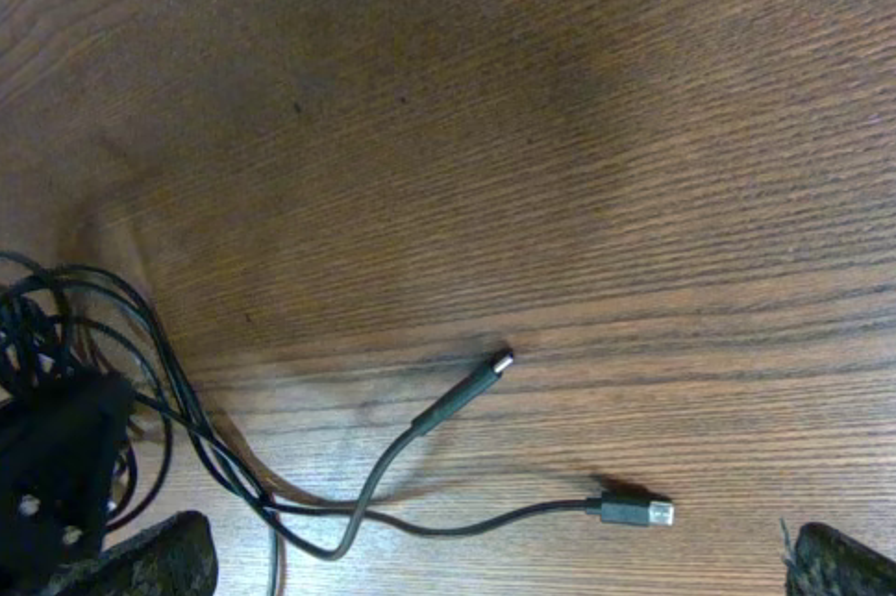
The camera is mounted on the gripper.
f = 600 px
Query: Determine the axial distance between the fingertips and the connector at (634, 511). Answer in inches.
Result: 3 in.
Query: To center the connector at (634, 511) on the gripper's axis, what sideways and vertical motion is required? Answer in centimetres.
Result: Right 4 cm, down 6 cm.
